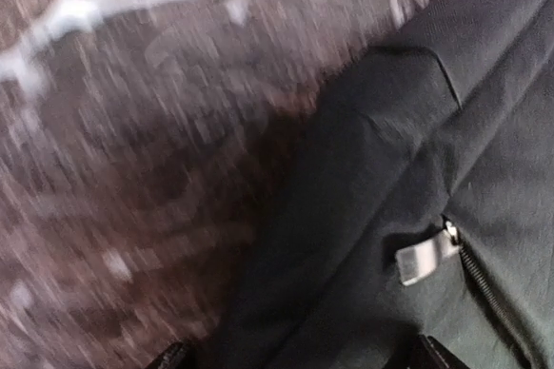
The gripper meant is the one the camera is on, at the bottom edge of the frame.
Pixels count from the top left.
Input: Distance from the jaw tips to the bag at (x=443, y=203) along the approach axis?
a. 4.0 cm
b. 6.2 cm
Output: a
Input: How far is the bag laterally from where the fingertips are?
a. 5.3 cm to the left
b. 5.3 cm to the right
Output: b
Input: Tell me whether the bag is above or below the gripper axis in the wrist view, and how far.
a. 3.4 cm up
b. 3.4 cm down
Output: a
